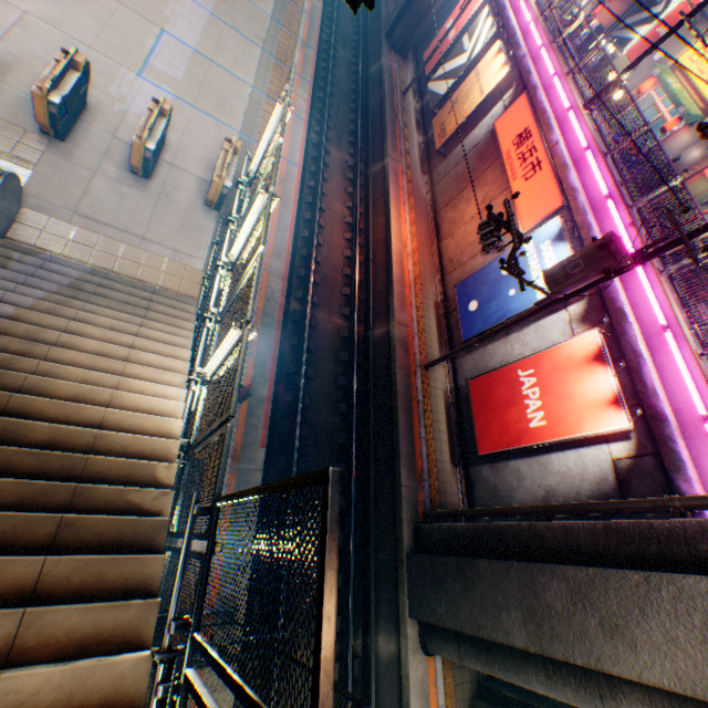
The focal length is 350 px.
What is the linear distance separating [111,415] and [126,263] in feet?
18.0

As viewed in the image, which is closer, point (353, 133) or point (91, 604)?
point (91, 604)

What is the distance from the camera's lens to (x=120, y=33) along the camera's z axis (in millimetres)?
11523

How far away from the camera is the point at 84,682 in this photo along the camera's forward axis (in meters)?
2.78

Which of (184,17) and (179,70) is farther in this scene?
(184,17)

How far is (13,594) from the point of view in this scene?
3.06m

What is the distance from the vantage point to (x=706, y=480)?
7605 mm

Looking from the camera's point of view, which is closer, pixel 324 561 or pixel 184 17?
pixel 324 561

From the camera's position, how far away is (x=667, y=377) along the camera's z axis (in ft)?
28.3

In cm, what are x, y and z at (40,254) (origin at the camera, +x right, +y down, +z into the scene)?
(-682, -215, 770)

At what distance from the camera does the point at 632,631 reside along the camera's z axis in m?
5.70

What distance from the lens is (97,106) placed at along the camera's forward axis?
397 inches

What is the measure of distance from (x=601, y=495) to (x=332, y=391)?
8114 mm

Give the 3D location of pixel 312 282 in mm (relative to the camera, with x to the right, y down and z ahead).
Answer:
(-1558, -2680, 13297)

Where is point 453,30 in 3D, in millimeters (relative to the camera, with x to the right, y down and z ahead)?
(5690, -18595, 20344)

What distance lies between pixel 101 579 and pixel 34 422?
7.19ft

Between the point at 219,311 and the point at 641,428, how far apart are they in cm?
1003

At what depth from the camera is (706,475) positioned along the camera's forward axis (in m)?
7.62

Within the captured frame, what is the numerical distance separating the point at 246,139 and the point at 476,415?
12800mm

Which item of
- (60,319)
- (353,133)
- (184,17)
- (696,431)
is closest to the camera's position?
(60,319)

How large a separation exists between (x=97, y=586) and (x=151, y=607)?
21.7 inches

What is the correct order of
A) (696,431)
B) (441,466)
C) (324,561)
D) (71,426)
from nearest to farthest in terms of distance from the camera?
1. (324,561)
2. (71,426)
3. (696,431)
4. (441,466)

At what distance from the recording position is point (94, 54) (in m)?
10.7
